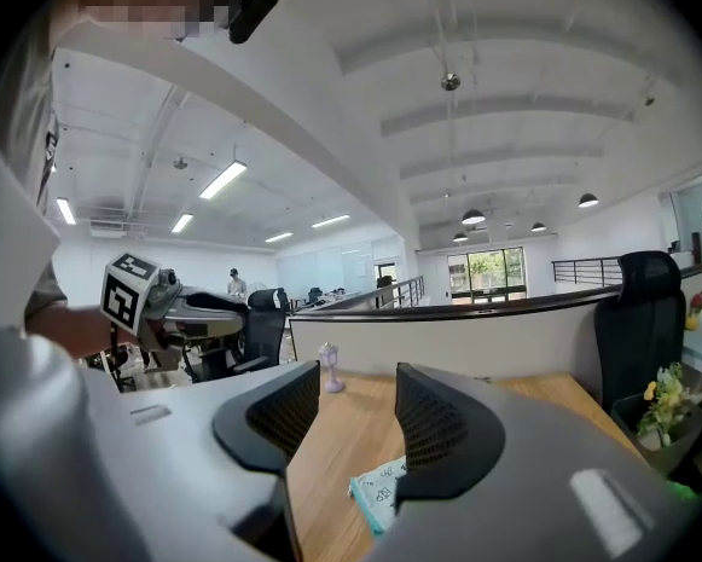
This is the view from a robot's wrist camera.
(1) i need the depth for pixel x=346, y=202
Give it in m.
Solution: 5.68 m
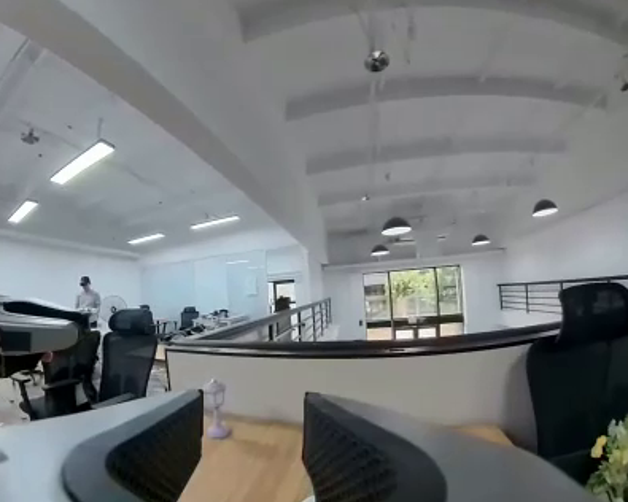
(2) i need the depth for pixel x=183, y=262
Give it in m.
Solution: 5.85 m
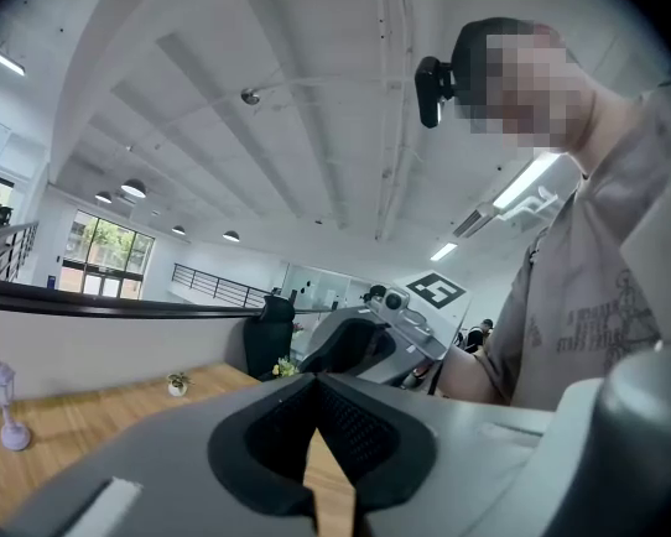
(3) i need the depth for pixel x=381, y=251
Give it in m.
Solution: 5.88 m
